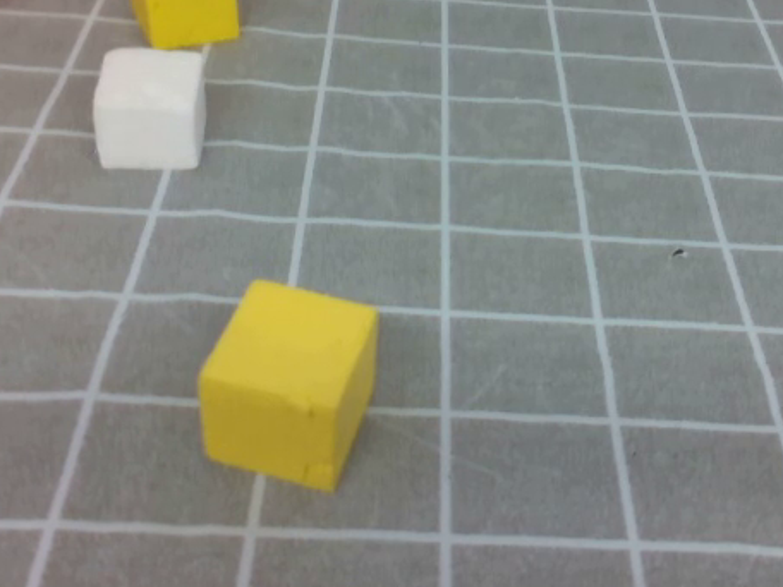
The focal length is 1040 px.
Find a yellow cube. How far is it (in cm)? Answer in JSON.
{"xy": [287, 373], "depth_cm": 25.1}
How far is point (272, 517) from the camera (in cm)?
26.1
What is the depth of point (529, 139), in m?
0.39
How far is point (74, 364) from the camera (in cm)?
29.1
